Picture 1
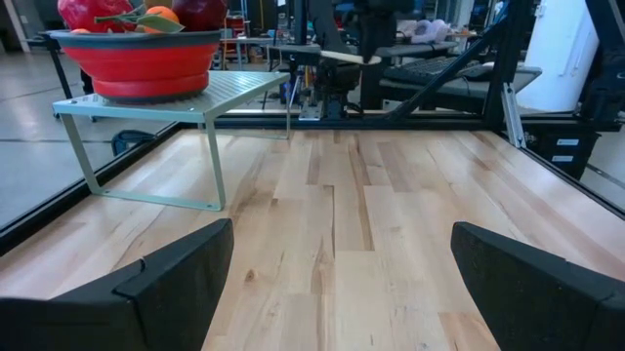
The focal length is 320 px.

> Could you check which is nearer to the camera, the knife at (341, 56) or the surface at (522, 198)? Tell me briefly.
The surface at (522, 198), I think.
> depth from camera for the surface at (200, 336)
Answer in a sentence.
I'd say 0.085 m.
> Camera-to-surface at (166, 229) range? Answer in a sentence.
I'd say 0.437 m.
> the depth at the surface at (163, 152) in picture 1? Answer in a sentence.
That's 0.632 m.
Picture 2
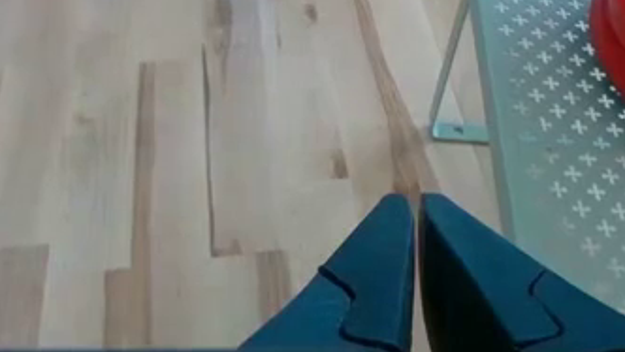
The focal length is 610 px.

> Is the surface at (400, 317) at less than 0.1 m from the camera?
Yes.
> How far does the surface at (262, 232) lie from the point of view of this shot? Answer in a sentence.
It's about 0.367 m away.
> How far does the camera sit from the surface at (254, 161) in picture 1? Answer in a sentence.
It's 0.599 m away.
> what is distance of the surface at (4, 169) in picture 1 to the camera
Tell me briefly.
1.957 m, roughly.
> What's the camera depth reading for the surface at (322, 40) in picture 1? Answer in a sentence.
It's 0.684 m away.
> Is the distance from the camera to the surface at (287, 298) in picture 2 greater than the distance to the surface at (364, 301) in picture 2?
Yes.
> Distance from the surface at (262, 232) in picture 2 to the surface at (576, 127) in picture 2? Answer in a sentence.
It comes to 0.191 m.
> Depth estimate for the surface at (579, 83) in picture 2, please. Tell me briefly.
Maybe 0.261 m.
